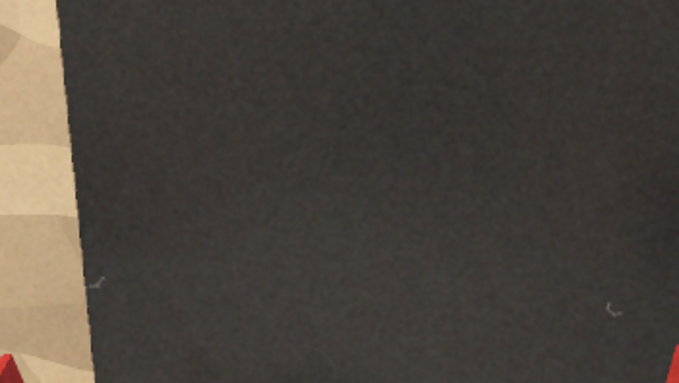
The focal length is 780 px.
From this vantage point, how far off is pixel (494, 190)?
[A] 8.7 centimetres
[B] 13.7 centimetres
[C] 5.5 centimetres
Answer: [B]
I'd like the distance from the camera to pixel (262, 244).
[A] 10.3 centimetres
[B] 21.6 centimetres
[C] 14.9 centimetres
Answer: [C]
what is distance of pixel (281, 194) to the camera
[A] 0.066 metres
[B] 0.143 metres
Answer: [B]
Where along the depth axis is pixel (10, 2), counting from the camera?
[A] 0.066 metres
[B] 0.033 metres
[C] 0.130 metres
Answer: [C]
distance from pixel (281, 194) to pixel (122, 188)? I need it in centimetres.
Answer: 2.9 centimetres
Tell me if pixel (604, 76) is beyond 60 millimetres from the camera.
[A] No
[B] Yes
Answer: [B]
